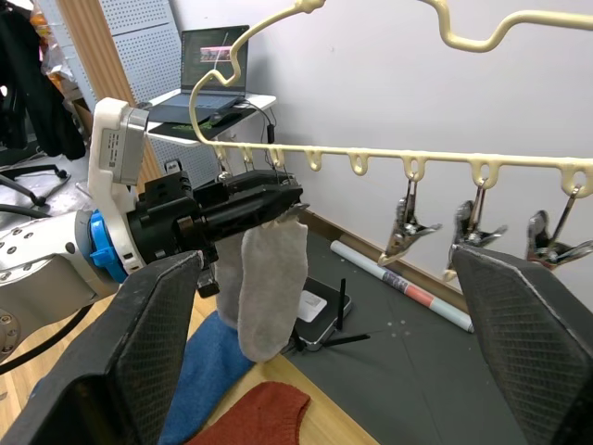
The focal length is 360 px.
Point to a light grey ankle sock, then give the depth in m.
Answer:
(272,291), 0.359 m

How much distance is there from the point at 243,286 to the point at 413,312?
2.988 feet

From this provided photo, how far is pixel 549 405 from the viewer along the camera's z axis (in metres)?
0.065

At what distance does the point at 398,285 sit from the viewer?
3.840 feet

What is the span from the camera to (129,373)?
0.062 meters

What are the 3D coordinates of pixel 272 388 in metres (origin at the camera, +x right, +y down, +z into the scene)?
(-0.024, 0.169, 0.362)

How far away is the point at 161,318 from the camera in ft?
0.248

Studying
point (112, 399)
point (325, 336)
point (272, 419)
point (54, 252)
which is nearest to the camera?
point (112, 399)

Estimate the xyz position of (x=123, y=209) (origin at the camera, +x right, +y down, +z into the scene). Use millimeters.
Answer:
(-99, -6, 207)

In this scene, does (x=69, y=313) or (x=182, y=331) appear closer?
(x=182, y=331)

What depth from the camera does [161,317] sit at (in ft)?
0.248

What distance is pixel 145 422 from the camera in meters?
0.067

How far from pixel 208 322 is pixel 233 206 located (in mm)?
253

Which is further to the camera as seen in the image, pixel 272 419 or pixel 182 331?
pixel 272 419

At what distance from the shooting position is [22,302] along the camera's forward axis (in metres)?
0.207

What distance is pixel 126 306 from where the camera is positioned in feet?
0.230

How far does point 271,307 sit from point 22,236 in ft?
0.723

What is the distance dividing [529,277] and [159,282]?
7.7 centimetres
